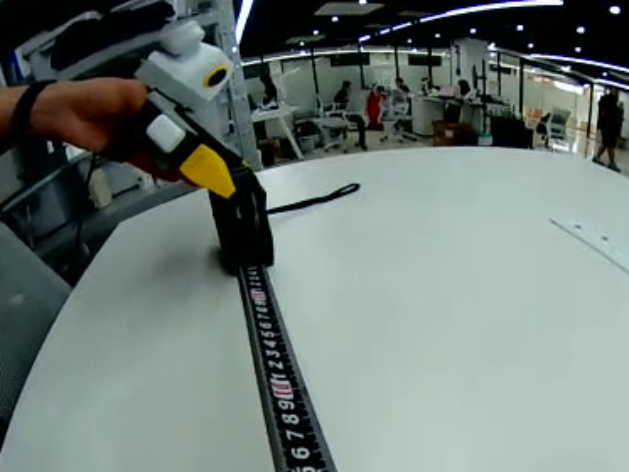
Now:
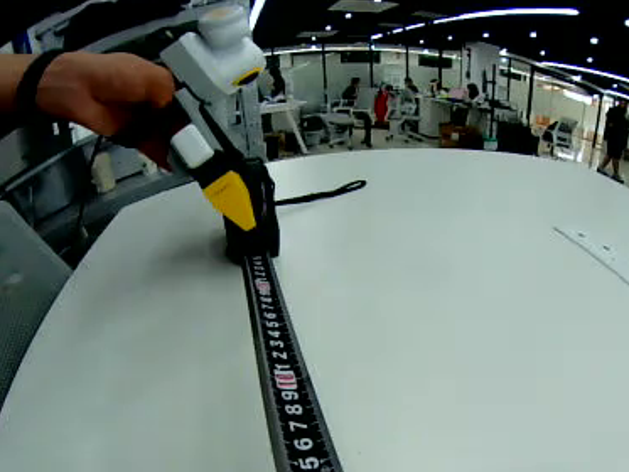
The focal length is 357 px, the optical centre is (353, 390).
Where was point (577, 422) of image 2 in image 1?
[580, 413]
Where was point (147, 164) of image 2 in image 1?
[142, 177]
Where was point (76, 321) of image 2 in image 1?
[79, 335]
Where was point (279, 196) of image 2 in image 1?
[272, 204]
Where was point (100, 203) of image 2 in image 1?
[98, 218]
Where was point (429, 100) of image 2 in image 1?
[421, 99]
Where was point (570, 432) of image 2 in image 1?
[573, 423]
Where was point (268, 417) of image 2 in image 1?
[267, 424]
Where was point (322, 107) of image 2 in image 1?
[315, 111]
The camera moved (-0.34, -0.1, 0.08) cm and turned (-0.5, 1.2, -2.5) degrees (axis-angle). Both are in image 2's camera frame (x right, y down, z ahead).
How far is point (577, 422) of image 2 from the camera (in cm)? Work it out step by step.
Same point in image 1: (580, 413)
Lens distortion: too large to triangulate
Estimated depth ≈ 16.7 cm
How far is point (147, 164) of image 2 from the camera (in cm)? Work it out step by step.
Same point in image 1: (142, 177)
Lens distortion: too large to triangulate
Estimated depth ≈ 89.8 cm
